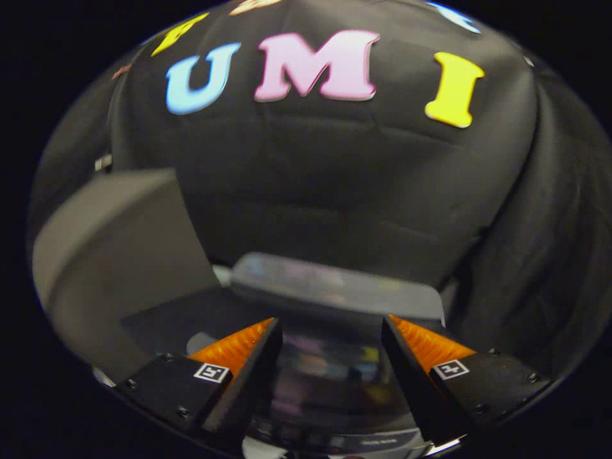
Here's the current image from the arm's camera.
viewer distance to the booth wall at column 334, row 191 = 55.5 centimeters
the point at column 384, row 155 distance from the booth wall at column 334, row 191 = 17.4 centimeters
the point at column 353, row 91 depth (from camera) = 37.7 centimeters
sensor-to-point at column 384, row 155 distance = 46.4 centimeters
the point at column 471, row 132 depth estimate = 35.2 centimeters
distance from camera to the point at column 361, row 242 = 63.7 centimeters
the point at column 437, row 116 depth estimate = 35.9 centimeters
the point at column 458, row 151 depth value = 39.9 centimeters
